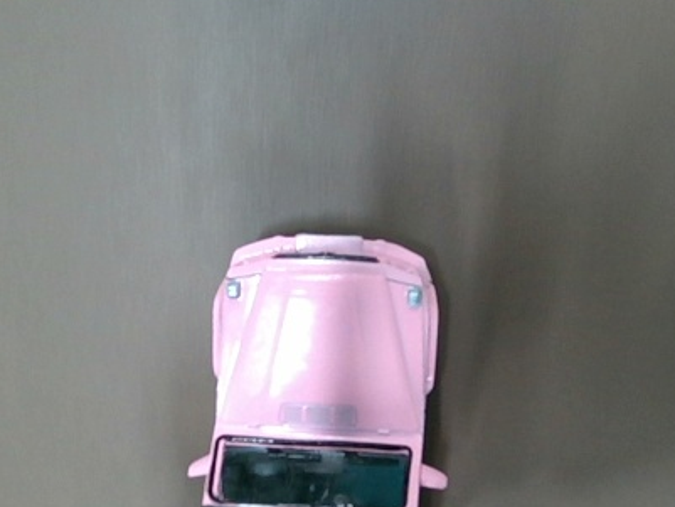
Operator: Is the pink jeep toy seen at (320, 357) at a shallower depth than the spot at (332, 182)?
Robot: Yes
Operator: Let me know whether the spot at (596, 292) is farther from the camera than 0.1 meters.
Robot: Yes
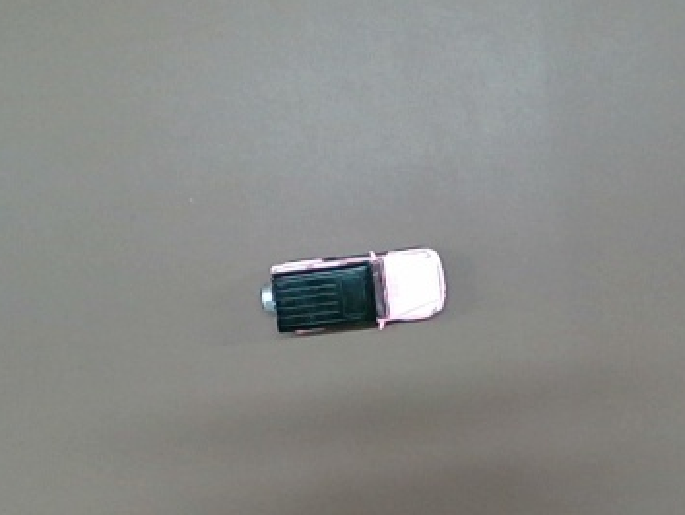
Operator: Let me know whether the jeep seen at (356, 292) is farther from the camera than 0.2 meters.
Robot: Yes
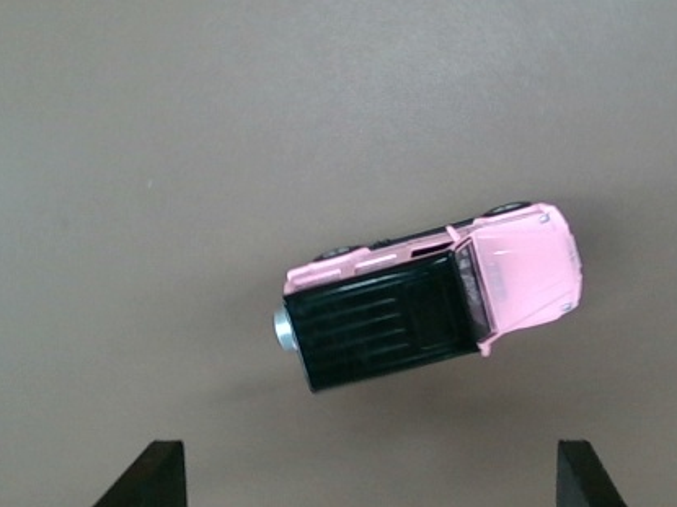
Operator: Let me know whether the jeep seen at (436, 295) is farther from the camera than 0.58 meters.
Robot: No
